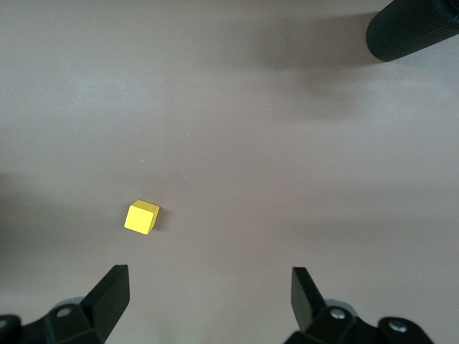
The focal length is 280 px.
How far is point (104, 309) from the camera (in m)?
0.121
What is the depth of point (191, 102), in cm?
56.3
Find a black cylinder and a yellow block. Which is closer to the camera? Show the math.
Black cylinder: at (412, 29), depth ≈ 40.7 cm
Yellow block: at (141, 217), depth ≈ 55.4 cm
Compare the depths: 40.7 < 55.4
Closer: black cylinder
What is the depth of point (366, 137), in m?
0.570
